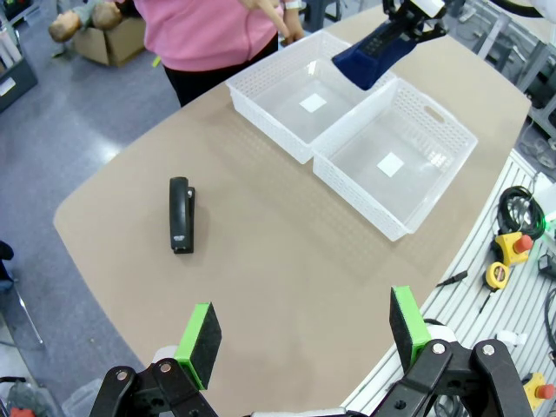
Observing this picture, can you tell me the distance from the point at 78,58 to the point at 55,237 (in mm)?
1619

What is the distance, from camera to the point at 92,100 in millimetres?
1816

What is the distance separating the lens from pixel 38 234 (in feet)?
4.589

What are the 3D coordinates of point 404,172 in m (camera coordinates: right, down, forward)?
(0.244, -0.081, 0.581)

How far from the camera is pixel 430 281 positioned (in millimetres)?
497

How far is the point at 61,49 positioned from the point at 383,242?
3036 millimetres

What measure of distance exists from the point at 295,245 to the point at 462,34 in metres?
3.197

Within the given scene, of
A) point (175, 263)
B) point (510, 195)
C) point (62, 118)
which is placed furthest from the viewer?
point (62, 118)

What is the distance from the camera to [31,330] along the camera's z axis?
1178mm

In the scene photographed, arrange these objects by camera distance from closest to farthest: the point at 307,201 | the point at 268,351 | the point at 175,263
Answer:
the point at 268,351 < the point at 175,263 < the point at 307,201

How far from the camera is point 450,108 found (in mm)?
674

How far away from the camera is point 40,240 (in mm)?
1387

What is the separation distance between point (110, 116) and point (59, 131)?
40.5cm

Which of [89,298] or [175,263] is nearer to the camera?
[175,263]

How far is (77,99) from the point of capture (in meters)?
1.824

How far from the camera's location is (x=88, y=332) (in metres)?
1.216

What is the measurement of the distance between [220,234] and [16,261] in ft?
5.332

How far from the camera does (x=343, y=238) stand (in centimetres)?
52.1

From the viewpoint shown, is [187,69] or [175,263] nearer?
[175,263]

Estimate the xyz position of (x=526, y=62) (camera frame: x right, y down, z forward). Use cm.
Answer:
(203.8, -124.4, 179.6)

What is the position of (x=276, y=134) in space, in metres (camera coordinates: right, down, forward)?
(-0.005, -0.144, 0.560)

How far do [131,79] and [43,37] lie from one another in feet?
5.570

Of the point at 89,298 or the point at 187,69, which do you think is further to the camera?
the point at 89,298
